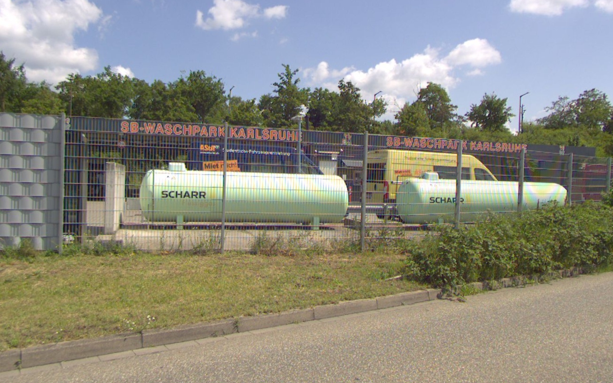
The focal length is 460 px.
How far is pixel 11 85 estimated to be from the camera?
189ft

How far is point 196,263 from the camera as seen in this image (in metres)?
6.77

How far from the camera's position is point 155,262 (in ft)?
21.7

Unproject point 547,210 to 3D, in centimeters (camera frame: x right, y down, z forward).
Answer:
(457, 35, 927)

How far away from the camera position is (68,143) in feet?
23.0

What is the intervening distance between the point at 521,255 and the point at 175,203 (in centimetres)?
729

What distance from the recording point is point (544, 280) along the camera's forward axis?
792 centimetres

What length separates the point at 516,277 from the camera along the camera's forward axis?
26.0 ft

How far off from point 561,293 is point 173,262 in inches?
220

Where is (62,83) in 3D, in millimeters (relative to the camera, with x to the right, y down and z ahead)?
(-41490, -17638, 74591)

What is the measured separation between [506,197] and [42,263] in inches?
473

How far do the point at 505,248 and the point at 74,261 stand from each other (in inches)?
265

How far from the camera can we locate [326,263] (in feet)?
23.5

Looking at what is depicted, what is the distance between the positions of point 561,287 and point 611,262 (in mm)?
3091

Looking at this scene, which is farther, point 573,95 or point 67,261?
point 573,95

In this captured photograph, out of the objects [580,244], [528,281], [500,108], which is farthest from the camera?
[500,108]

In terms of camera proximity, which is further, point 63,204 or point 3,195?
point 63,204

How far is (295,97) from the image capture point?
56.5 m

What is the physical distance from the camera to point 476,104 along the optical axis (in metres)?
79.4

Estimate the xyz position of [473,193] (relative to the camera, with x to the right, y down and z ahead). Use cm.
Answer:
(463, 6, 1337)

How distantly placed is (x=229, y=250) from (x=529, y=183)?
33.9ft

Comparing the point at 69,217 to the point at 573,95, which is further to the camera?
the point at 573,95

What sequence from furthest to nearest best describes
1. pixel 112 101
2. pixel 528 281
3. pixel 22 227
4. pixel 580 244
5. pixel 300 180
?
pixel 112 101 > pixel 300 180 > pixel 580 244 > pixel 528 281 > pixel 22 227
